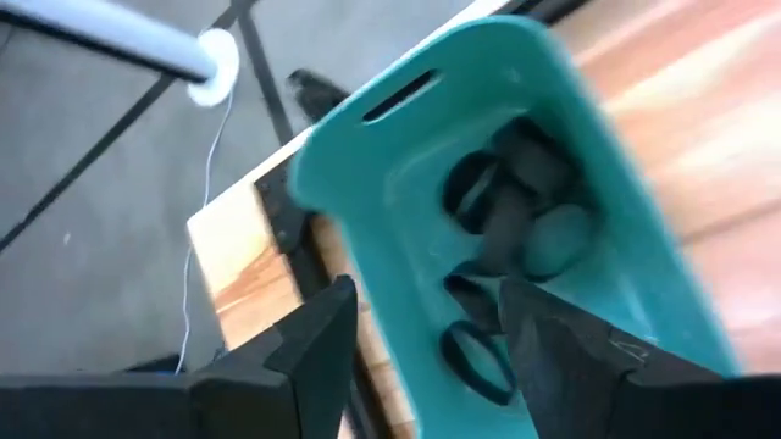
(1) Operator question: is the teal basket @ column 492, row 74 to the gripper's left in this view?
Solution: No.
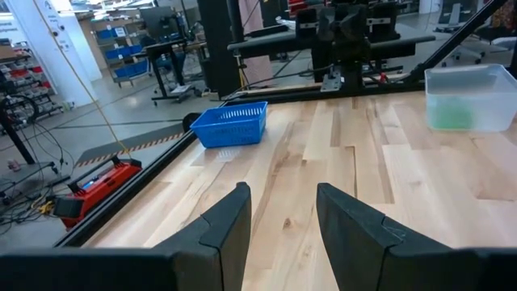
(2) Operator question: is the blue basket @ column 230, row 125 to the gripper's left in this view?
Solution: Yes.
